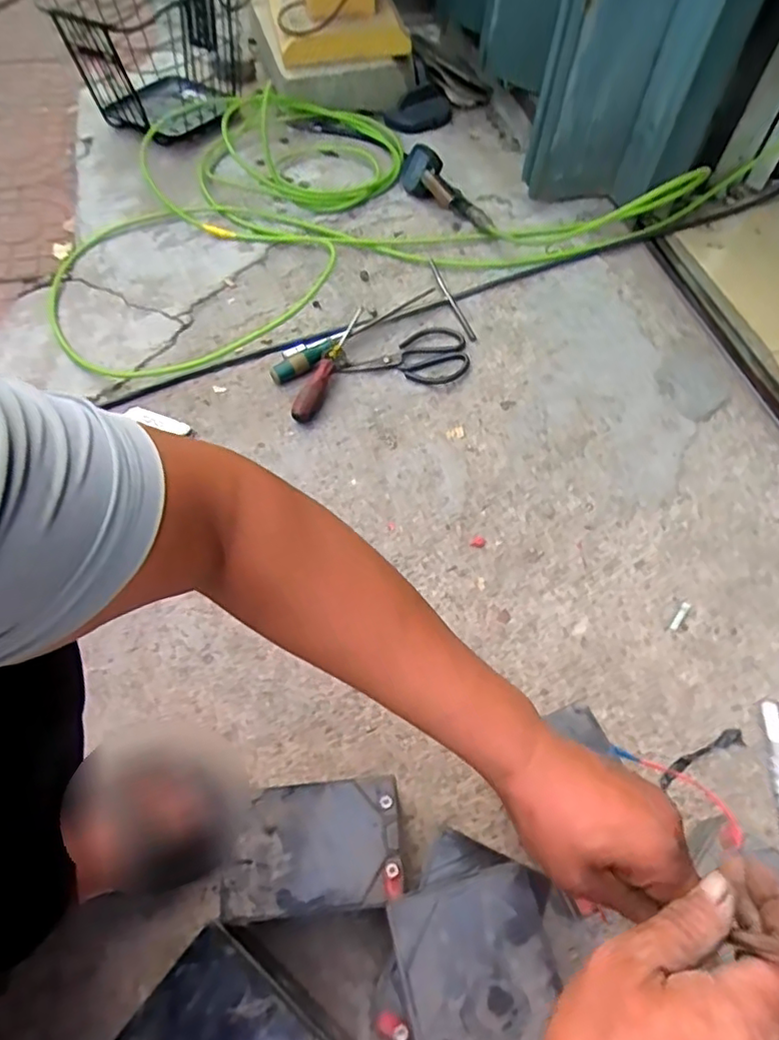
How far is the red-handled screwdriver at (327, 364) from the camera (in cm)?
92.4
